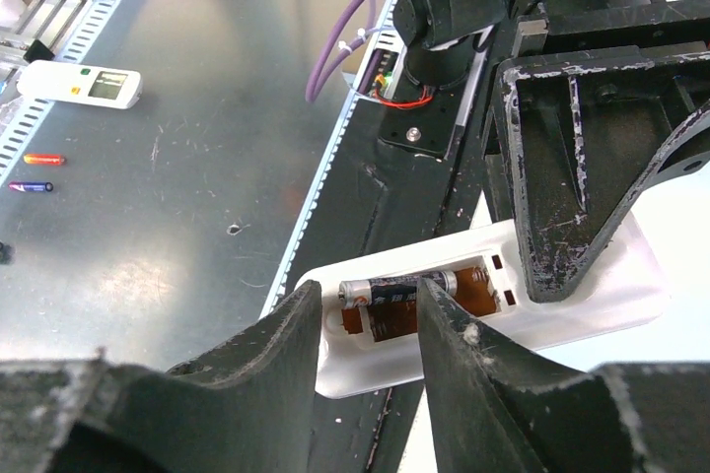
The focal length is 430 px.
remaining TCP advance to the grey sheet-metal plate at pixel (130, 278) ... 147 mm
the battery at pixel (365, 293) offset from gripper (L/R) ... 1 mm to the left
the grey sheet-metal plate horizontal offset from tool tip ... 232 mm to the left
